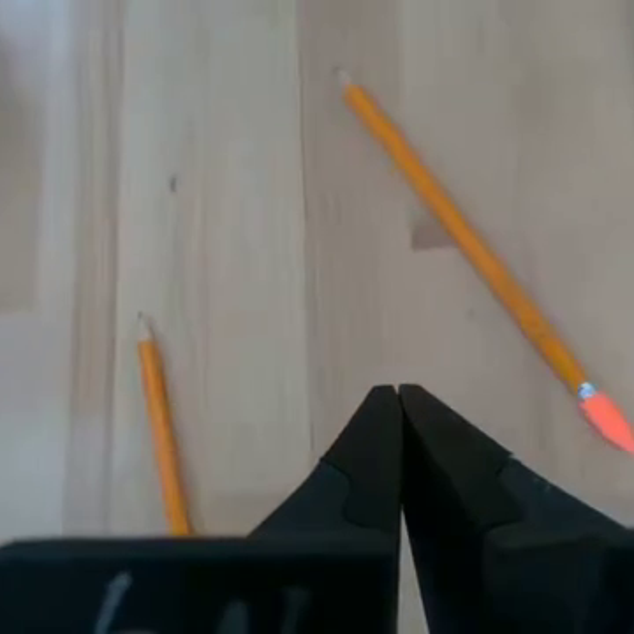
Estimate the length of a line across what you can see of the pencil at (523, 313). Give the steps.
True size ≈ 20.1 cm
Edges: (338, 78), (633, 453)
Apparent size = √((633 - 338)² + (453 - 78)²) = 477 px
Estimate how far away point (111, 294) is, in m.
0.273
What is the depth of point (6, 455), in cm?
27.2
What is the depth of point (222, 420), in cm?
24.7
